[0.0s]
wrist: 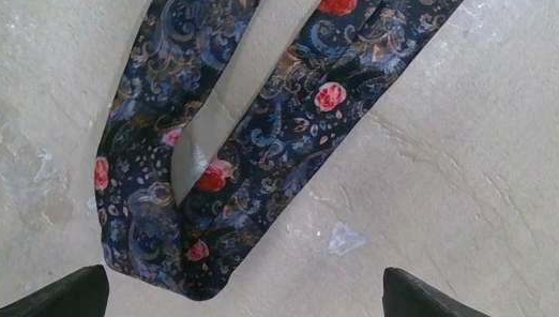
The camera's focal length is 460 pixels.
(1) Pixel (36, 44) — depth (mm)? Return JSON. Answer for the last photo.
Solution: {"result_mm": 173}
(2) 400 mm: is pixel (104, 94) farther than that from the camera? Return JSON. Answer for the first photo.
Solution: {"result": false}
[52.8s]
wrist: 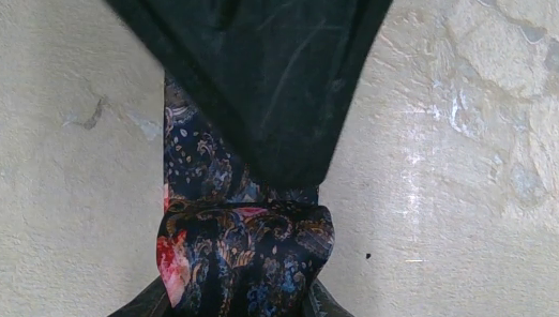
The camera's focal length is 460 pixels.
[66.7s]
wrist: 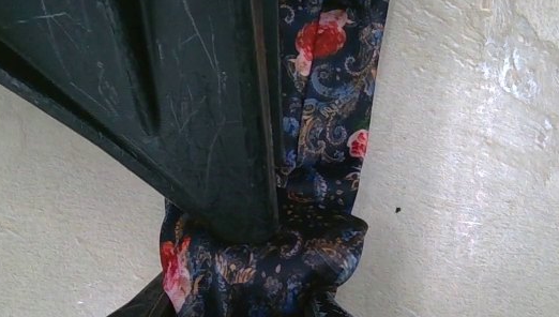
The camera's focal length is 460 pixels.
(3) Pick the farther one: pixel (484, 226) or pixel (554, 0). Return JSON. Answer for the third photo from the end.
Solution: {"result": "pixel (484, 226)"}
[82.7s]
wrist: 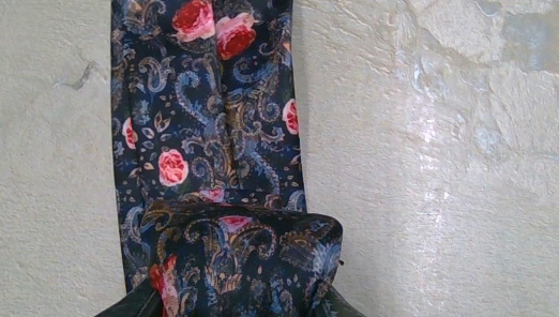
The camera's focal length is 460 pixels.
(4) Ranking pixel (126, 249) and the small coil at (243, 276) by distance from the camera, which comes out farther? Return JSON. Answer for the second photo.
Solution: {"result": "pixel (126, 249)"}
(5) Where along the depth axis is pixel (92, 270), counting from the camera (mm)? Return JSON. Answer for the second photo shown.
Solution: {"result_mm": 153}
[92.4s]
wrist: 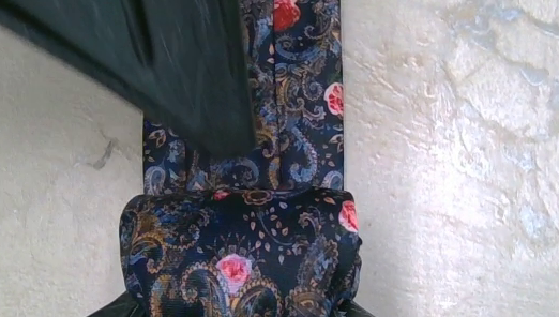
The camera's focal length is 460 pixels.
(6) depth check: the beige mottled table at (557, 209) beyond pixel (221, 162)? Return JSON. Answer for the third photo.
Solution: {"result": true}
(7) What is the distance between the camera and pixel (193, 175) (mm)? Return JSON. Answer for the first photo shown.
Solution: {"result_mm": 195}
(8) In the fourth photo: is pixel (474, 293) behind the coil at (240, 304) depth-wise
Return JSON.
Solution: {"result": true}
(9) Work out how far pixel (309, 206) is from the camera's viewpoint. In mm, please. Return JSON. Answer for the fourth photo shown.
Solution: {"result_mm": 165}
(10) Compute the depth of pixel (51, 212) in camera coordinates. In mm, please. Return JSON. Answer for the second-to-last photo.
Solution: {"result_mm": 162}
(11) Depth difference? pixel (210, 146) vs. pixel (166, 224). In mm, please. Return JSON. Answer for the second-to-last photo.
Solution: {"result_mm": 39}
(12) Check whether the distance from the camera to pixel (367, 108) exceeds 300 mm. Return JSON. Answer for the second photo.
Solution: {"result": false}
